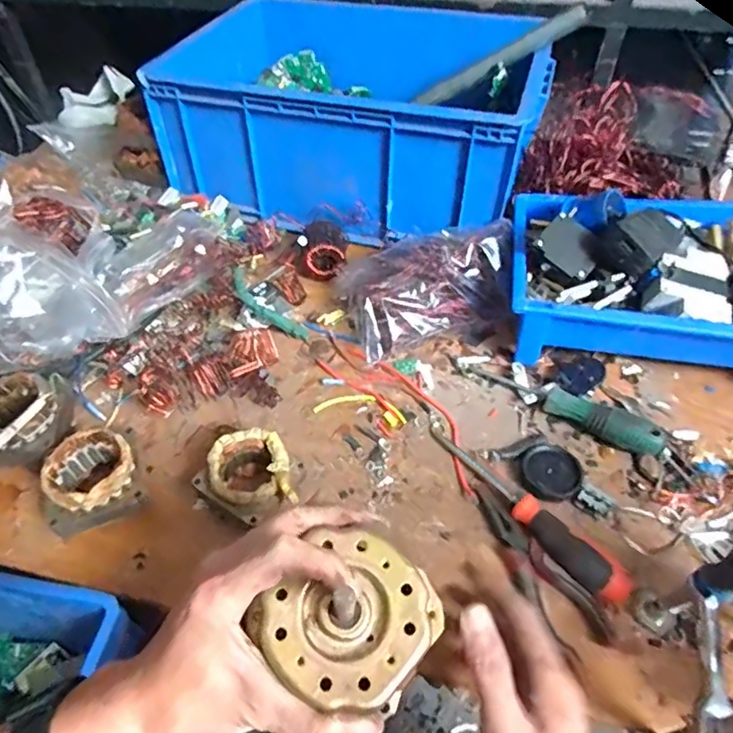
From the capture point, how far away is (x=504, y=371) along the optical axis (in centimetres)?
60.2

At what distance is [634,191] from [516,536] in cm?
44.7

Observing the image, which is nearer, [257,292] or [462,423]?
[462,423]

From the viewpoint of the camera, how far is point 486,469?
51.8 cm

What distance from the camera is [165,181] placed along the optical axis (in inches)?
31.18

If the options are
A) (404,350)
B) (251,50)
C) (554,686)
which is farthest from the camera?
(251,50)

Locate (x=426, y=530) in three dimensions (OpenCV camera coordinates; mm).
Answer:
(53, 145, 485)

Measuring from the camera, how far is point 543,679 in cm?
29.9

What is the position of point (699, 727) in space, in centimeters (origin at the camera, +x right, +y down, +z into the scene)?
(19.6, 21.3, 32.8)

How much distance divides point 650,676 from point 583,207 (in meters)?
0.440

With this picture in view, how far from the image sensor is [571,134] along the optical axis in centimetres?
67.4

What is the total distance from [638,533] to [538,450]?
0.107 metres

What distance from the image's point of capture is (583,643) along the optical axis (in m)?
0.418

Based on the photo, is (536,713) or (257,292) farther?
(257,292)

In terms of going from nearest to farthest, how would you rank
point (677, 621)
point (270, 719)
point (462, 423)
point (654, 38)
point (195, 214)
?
point (270, 719) < point (677, 621) < point (462, 423) < point (195, 214) < point (654, 38)

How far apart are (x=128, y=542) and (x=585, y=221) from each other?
55.1 centimetres

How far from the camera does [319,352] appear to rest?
2.037 ft

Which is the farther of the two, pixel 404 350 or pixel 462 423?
pixel 404 350

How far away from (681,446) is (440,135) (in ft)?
1.325

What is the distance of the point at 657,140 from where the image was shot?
4.066ft

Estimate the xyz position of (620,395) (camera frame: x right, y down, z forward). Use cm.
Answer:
(26.3, 3.0, 58.2)

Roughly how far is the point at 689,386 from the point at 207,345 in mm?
524

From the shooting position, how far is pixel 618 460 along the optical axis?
0.527 m
